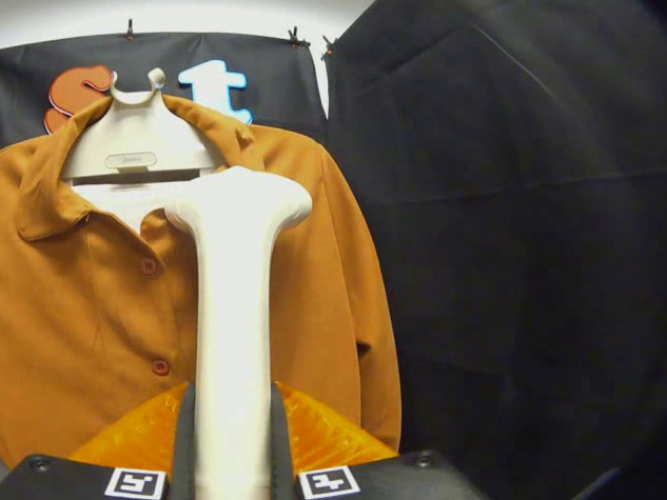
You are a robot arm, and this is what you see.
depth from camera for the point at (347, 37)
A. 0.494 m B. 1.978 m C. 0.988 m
C
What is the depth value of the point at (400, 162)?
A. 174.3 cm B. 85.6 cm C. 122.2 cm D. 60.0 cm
B
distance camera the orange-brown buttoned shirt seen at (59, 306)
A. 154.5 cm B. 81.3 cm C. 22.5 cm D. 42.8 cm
C
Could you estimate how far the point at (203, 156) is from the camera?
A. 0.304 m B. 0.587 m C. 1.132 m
A
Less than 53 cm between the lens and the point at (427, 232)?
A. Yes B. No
B
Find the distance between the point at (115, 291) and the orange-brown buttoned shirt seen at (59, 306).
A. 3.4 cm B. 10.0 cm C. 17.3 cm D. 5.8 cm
D
